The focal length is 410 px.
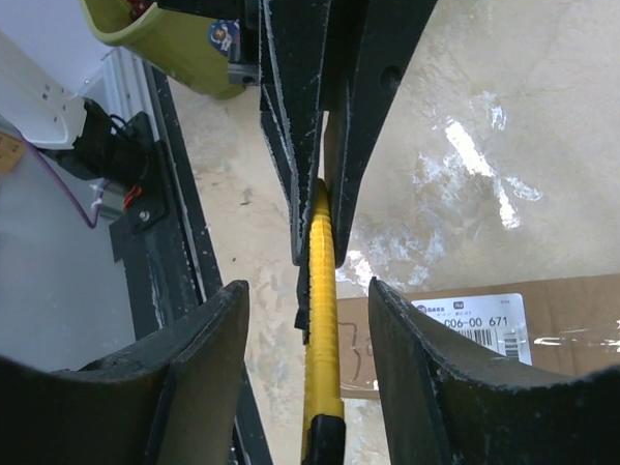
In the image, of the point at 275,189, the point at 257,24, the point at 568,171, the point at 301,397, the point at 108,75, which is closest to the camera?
the point at 257,24

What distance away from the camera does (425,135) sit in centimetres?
40.7

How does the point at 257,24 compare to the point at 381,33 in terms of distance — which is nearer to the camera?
the point at 381,33

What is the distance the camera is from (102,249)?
60.7cm

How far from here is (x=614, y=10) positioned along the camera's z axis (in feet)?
1.15

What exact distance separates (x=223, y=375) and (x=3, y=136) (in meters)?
0.91

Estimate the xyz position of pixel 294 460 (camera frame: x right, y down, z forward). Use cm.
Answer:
(-1.5, 22.2, 39.0)

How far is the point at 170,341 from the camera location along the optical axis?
0.09 metres

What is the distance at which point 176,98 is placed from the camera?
0.62 metres

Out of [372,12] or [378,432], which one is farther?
[378,432]

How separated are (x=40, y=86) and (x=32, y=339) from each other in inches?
16.70

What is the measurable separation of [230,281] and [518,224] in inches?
12.29

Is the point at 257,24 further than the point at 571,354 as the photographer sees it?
No

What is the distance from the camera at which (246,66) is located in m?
0.18

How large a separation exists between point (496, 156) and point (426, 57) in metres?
0.14

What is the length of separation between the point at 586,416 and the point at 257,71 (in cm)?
17.9

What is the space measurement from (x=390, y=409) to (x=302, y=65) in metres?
0.11

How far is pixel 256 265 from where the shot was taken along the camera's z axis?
0.47 m

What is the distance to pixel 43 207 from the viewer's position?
722 mm

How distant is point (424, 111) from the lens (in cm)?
41.4

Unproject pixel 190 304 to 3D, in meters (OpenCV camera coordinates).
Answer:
(-0.147, 0.089, 0.499)

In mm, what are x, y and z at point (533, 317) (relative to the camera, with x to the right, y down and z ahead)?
(145, 55, 262)

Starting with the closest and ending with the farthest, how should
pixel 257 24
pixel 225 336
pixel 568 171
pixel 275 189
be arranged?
pixel 225 336 < pixel 257 24 < pixel 568 171 < pixel 275 189
